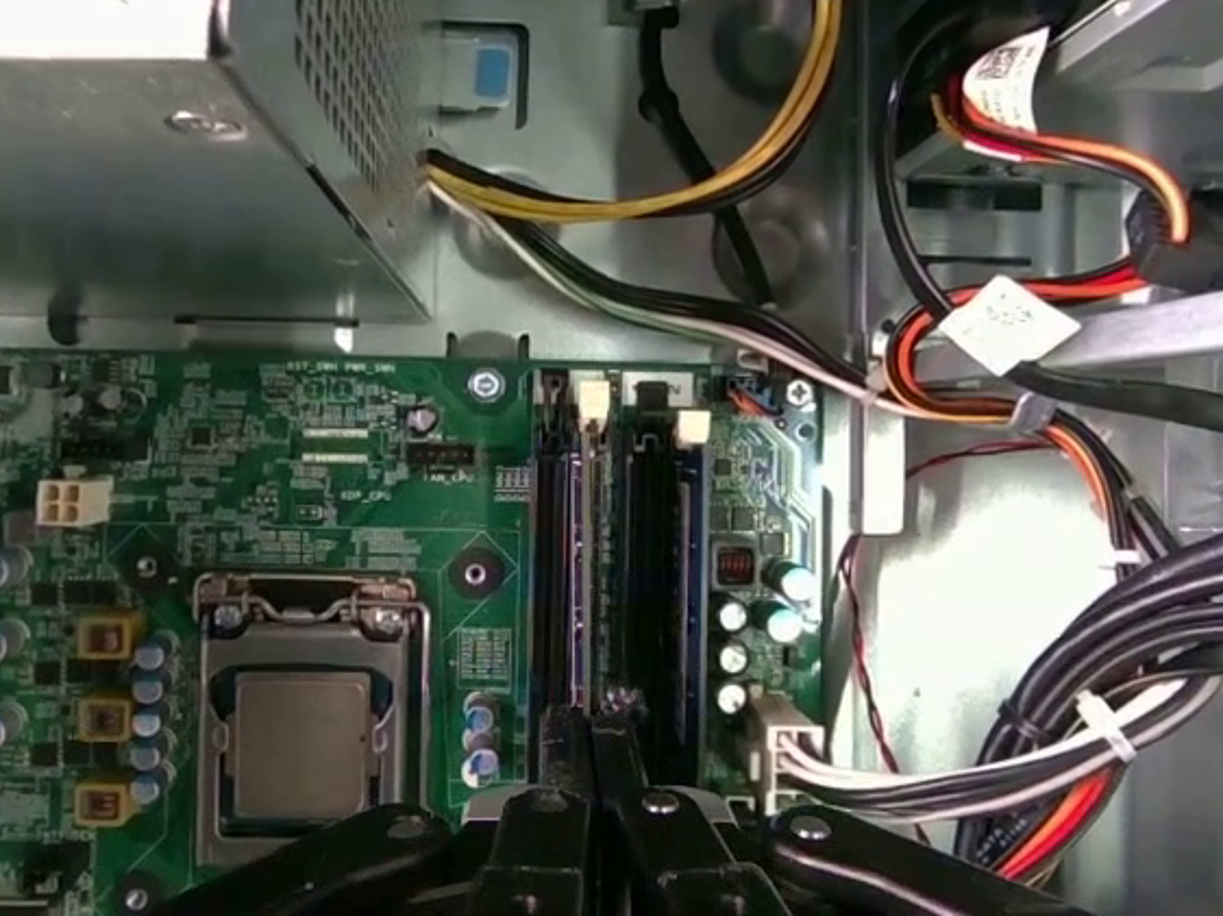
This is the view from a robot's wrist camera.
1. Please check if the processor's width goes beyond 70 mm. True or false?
false
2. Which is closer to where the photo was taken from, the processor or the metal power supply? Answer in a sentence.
The closer one is the metal power supply.
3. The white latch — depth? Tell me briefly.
Maybe 184 mm.
